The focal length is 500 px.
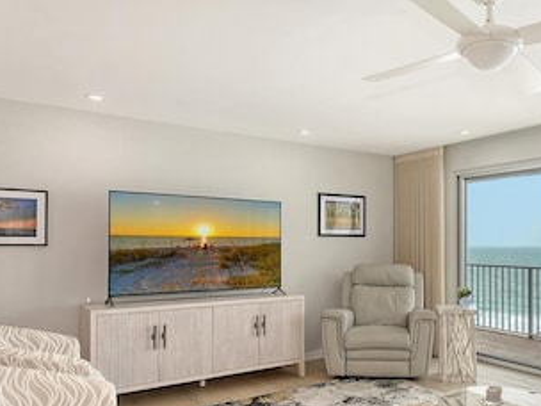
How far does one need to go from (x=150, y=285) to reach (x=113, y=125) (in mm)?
1333

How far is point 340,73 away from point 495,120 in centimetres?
172

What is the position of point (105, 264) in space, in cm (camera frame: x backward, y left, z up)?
(-446, 127, -52)

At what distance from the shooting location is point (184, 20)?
8.52ft

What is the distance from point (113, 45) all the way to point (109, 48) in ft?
0.22

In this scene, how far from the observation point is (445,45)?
2.60m

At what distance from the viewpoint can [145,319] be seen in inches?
161

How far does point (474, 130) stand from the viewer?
4464 millimetres

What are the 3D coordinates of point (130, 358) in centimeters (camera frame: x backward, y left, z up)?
(-402, 100, -118)

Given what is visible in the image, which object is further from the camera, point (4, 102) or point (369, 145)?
point (369, 145)

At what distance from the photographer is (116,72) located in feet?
11.2

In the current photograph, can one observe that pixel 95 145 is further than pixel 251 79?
Yes

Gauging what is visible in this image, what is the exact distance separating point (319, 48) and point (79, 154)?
2412 mm

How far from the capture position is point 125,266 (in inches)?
171

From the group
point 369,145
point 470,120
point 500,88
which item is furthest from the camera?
point 369,145

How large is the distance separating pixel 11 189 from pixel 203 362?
1888mm

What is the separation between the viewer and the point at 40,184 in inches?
169

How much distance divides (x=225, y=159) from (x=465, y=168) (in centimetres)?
240

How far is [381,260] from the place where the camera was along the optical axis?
5.67 metres

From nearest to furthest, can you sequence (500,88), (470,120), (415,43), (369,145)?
(415,43), (500,88), (470,120), (369,145)

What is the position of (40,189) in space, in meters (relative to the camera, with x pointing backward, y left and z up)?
(-4.29, 1.65, 0.08)

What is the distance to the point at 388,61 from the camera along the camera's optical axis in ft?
9.40
